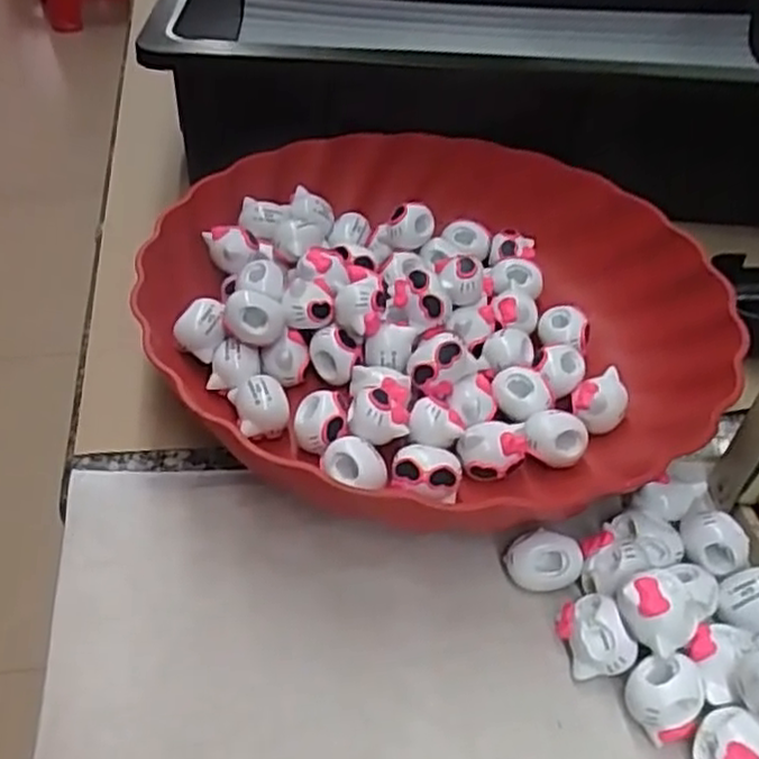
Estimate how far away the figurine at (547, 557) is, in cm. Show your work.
Edges: (501, 560), (584, 560)
Physical size ≈ 2.9 cm
Size in pixels = 584 - 501 = 83 px
Focal length ≈ 790 px
Distance from the camera = focal length × physical size / size in pixels = 790 × 2.9 / 83 = 27.6 cm
